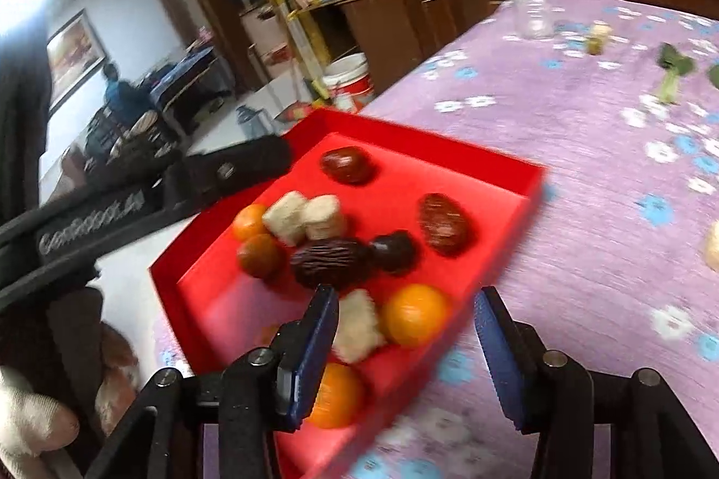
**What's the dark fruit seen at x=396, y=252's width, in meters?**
about 0.027 m

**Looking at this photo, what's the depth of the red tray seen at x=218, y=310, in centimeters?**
about 22.2 cm

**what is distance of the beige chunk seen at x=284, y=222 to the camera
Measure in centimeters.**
about 22.4 cm

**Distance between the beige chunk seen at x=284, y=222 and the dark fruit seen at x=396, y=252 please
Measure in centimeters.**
about 8.6 cm

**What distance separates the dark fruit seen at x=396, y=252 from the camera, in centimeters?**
about 19.6 cm

